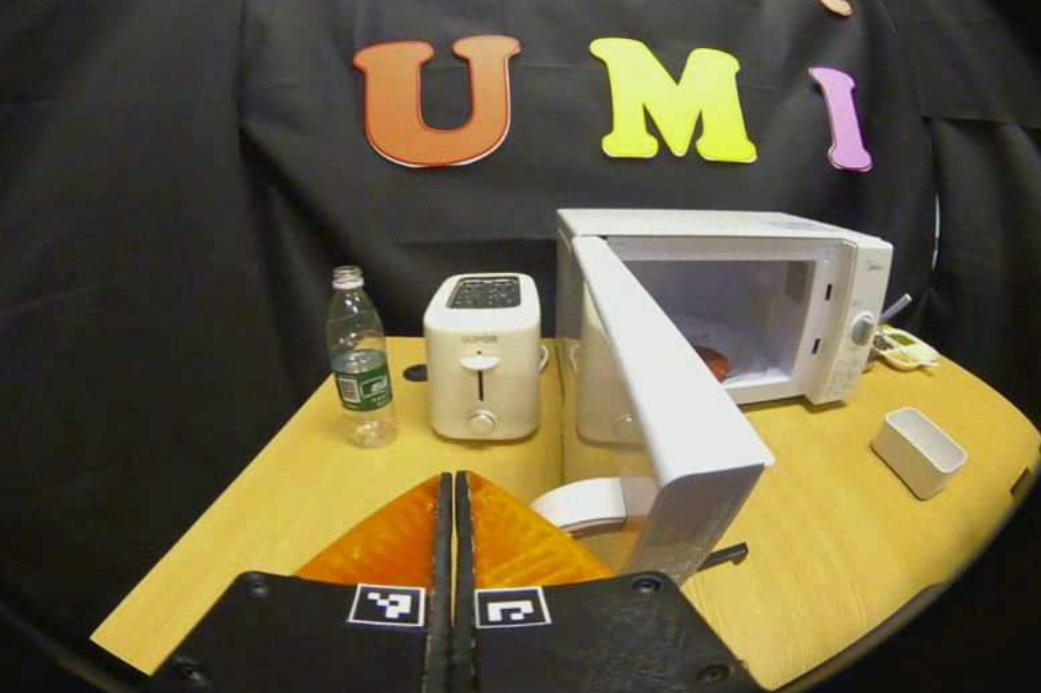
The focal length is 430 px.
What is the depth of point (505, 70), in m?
0.687
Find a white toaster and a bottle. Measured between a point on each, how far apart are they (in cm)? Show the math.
White toaster: pixel (486, 308), depth ≈ 43.3 cm
Bottle: pixel (355, 325), depth ≈ 40.0 cm
Offset across the image ≈ 12.8 cm
Depth offset = 43.3 − 40.0 = 3.3 cm
Straight-line distance = √(offset across the image² + depth offset²) = √(12.8² + 3.3²) = 13.2 cm
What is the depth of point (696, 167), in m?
0.716
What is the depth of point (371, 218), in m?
0.744
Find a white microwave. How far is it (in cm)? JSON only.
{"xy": [747, 292], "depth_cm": 52.0}
